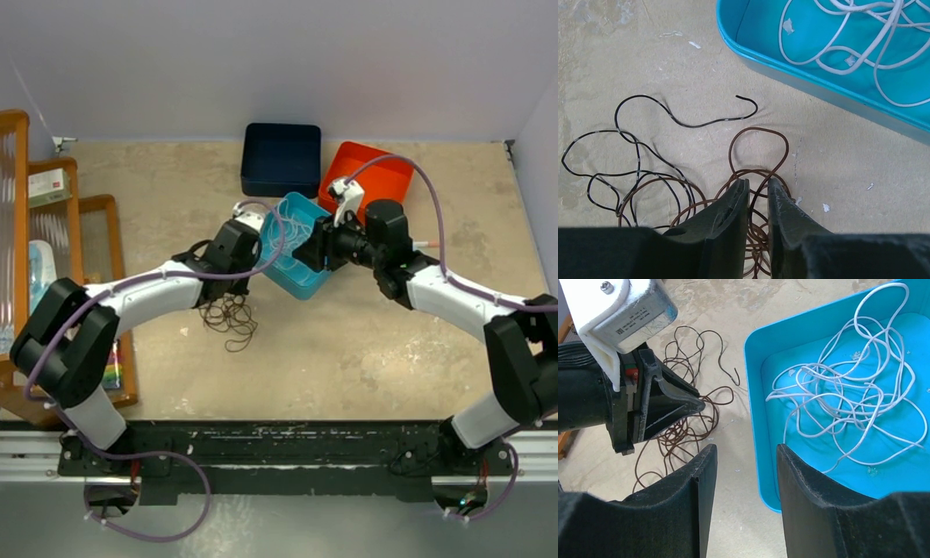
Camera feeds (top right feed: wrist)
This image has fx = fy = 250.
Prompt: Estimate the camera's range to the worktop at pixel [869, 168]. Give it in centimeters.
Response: 17.7

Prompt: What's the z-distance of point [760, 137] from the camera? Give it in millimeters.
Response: 188

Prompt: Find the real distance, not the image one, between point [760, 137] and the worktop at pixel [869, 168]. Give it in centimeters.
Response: 8.6

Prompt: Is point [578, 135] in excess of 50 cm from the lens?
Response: nope

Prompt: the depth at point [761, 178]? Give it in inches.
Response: 7.6

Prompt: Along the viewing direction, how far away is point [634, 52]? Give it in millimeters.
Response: 197

